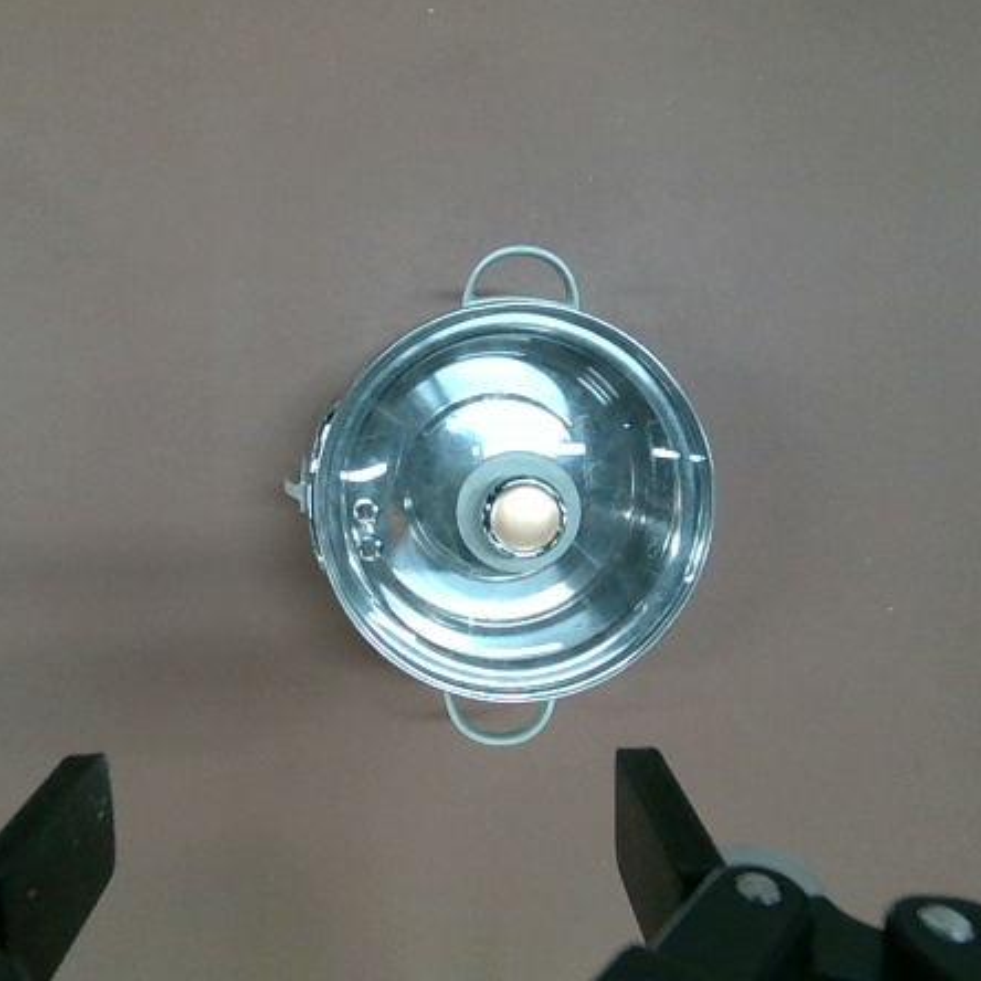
- Along the gripper frame's vertical axis, how far is the pot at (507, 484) from where the gripper points, in mm? Reply in plain English.
- About 6 millimeters up.
- Do I correct left or right to get aligned with the pot? Reply in plain English.
- That's right.
- How much farther forward along the tool axis is the pot than the fingertips, in mm? Reply in plain English.
- It's 316 millimeters.
